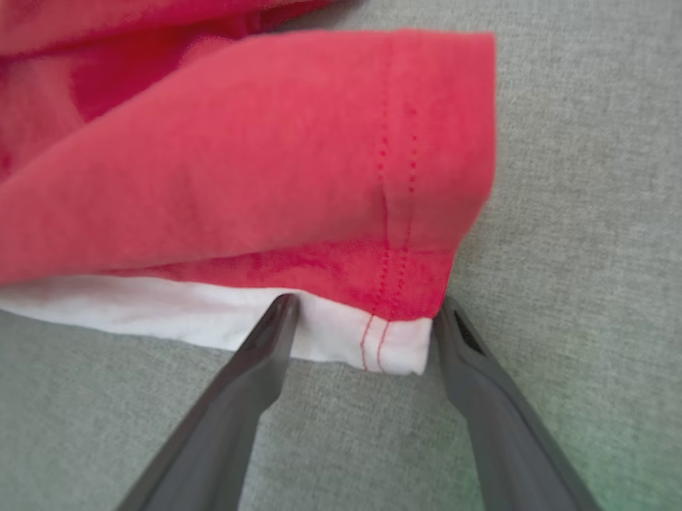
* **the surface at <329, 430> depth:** 3.6 inches.
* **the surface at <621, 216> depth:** 3.3 inches.
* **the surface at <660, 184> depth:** 3.3 inches.
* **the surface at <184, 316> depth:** 4.4 inches.
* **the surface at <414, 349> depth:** 3.4 inches.
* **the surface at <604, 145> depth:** 3.6 inches.
